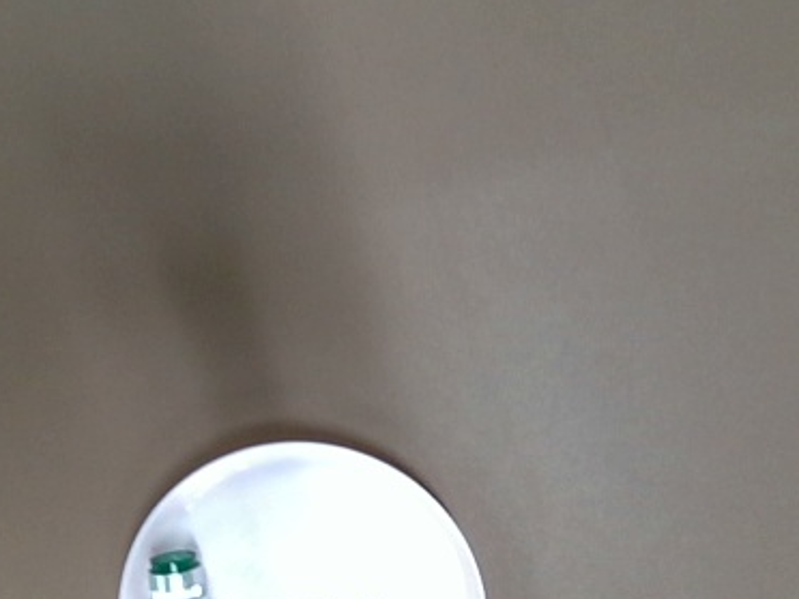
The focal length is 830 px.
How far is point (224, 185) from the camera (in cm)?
40.7
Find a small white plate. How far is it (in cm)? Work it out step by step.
Location: (295, 522)
Edge pixels: (122, 575), (485, 594)
Size in the image = sqrt((485 - 122)^2 + (594 - 575)^2) = 363 px
Physical size ≈ 18.0 cm
Depth = focal length * physical size / size in the image = 830 * 18.0 / 363 = 41.2 cm
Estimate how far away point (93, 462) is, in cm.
42.8
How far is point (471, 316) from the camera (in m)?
0.409
